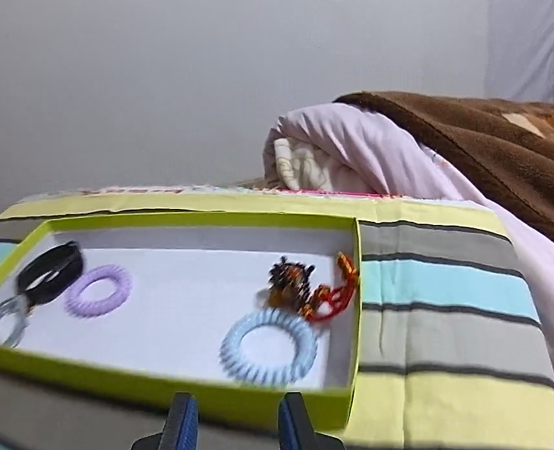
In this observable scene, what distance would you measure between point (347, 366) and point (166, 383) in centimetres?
9.4

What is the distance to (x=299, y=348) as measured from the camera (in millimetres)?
214

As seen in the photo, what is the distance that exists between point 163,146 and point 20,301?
1079 millimetres

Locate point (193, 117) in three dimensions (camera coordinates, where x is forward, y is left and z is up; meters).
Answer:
(1.255, 0.264, 0.360)

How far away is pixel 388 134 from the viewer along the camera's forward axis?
1.752ft

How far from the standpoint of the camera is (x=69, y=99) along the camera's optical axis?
3.559 feet

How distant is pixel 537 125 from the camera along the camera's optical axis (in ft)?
2.016

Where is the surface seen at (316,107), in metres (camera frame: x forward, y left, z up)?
(0.656, -0.069, 0.202)

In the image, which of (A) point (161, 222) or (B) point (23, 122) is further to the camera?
(B) point (23, 122)

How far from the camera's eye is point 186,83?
1.193 metres

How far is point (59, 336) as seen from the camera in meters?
0.237

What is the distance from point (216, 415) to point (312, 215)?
0.159 metres

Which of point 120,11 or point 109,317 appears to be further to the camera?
point 120,11

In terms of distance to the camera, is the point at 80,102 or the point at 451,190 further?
the point at 80,102

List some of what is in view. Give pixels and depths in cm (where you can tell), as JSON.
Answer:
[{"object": "light blue coil band", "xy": [270, 346]}, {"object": "lime-rimmed white tray", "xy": [353, 325]}, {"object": "purple coil band", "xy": [100, 290]}, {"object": "silver bangle", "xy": [8, 318]}, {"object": "black wristband", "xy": [50, 269], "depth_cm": 29.8}]

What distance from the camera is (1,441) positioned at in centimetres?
16.4

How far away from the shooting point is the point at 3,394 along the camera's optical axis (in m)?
0.195

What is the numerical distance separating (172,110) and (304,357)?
1157mm
